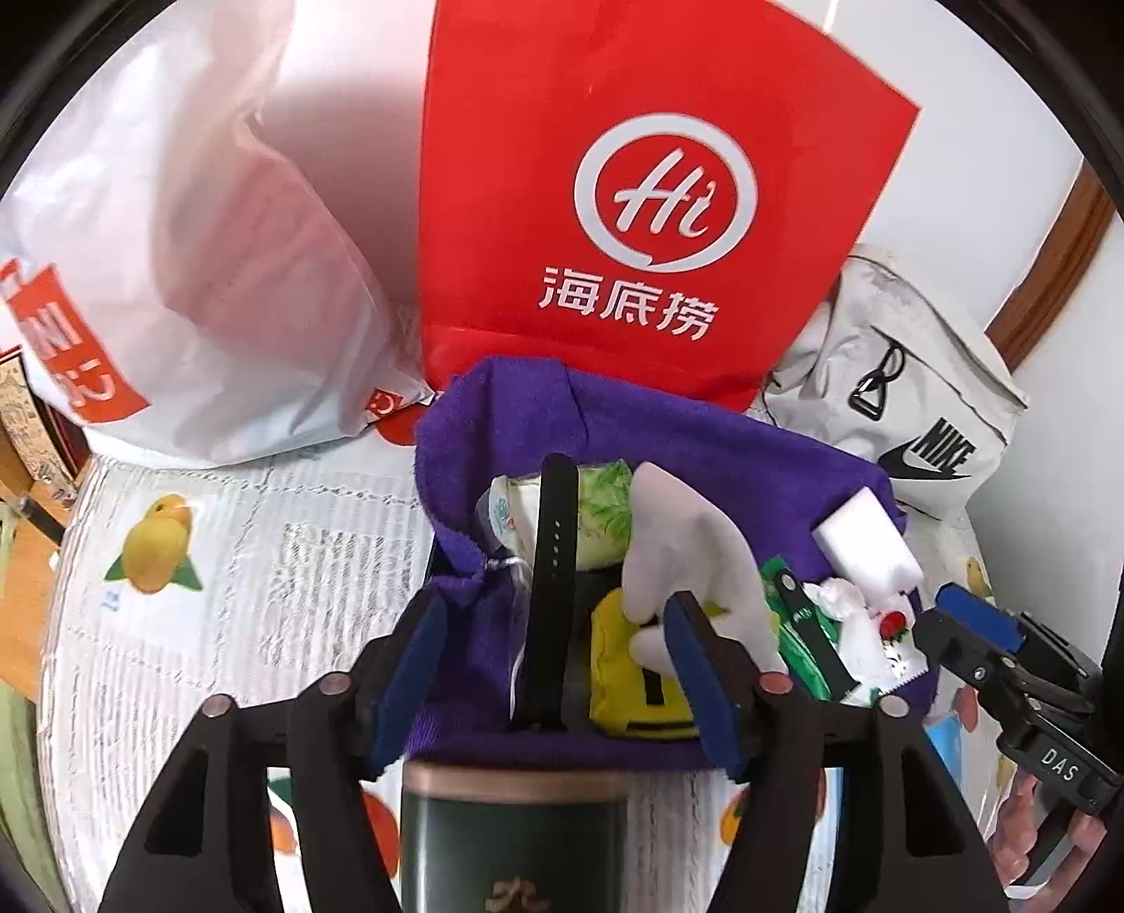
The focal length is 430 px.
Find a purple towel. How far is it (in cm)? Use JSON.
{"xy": [645, 435], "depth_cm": 27.3}
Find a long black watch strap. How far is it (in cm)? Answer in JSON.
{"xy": [551, 562], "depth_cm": 18.8}
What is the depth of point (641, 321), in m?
0.225
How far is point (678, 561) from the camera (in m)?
0.146
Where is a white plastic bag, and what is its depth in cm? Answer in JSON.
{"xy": [211, 281], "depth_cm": 10.6}
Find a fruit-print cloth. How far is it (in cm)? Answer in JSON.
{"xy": [211, 598], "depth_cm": 17.2}
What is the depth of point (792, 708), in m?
0.064
